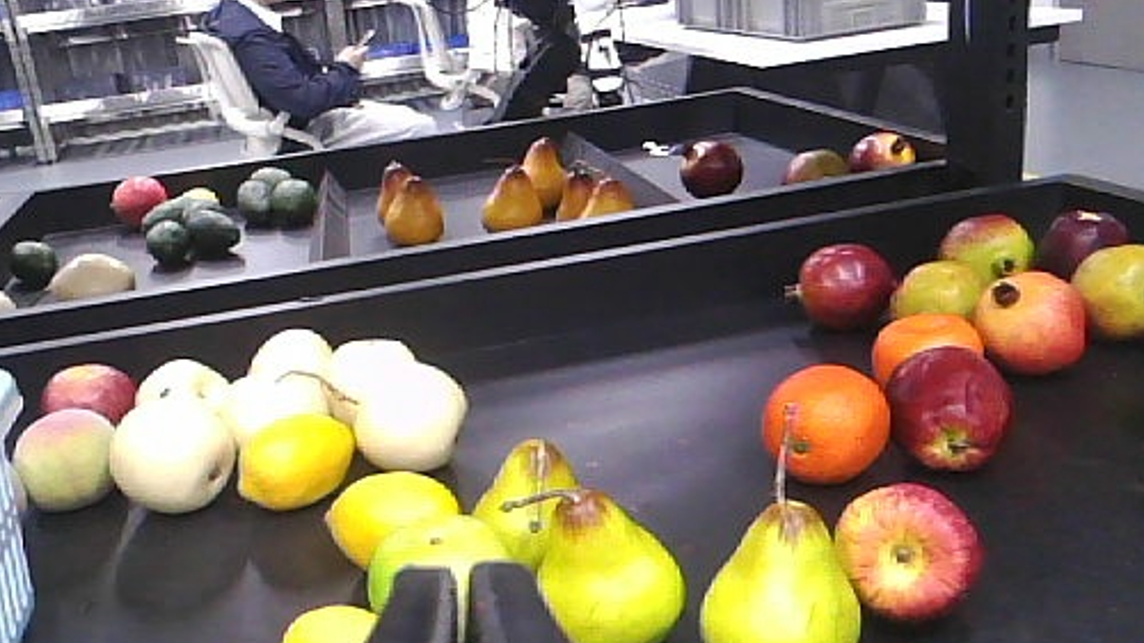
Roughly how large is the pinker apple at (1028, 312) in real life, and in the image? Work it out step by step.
Real size: about 7.5 cm
Edges: (1016, 275), (1049, 372)
Size in the image = sqrt((1049 - 1016)^2 + (372 - 275)^2) = 102 px
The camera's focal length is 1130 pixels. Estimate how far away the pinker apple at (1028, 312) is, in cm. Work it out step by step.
Depth = focal length * real size / size in the image = 1130 * 7.5 / 102 = 83.1 cm
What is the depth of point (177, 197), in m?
1.776
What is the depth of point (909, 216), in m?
1.086
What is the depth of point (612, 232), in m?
1.168
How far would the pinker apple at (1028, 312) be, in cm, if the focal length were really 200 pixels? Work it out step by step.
Depth = focal length * real size / size in the image = 200 * 7.5 / 102 = 14.7 cm
